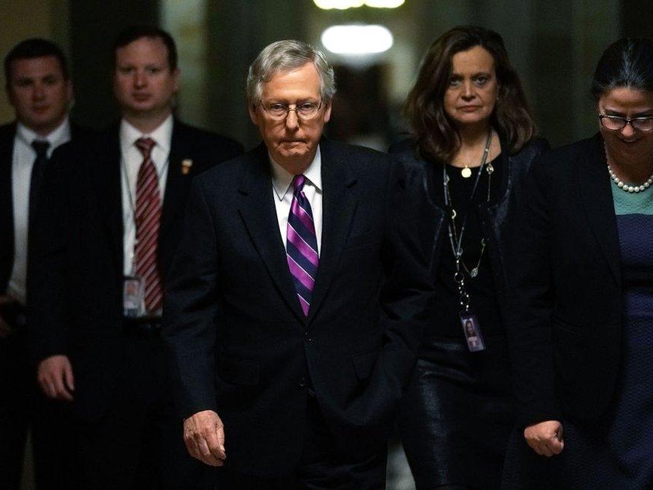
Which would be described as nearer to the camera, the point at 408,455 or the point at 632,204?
the point at 632,204

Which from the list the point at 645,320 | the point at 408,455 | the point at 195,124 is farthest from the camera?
the point at 195,124

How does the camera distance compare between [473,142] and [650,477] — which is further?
[473,142]

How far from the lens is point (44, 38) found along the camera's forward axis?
13623 mm

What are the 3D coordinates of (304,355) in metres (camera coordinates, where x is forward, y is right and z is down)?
(7.62, -0.06, 0.31)

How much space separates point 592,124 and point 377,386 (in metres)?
9.35

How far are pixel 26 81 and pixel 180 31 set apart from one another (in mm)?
4846

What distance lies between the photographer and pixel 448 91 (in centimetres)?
972

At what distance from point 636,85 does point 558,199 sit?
0.61 m

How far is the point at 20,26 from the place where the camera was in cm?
1353

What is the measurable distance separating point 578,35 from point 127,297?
6.83m

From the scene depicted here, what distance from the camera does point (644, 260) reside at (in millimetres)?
7577

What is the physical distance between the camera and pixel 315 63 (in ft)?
25.2

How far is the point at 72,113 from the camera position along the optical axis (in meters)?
14.6

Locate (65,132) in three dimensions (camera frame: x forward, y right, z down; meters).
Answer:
(11.54, -1.10, -0.48)

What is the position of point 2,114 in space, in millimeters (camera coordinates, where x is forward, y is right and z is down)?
(13541, -1605, -647)

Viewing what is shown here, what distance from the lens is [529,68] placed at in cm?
1800

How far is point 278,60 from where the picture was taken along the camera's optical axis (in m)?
7.60

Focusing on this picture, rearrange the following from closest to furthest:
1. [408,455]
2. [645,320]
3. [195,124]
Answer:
1. [645,320]
2. [408,455]
3. [195,124]

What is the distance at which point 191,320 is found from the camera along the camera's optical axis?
25.5 feet

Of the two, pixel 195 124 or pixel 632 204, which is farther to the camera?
pixel 195 124

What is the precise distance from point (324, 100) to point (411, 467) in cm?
210

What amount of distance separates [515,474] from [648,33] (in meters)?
5.53
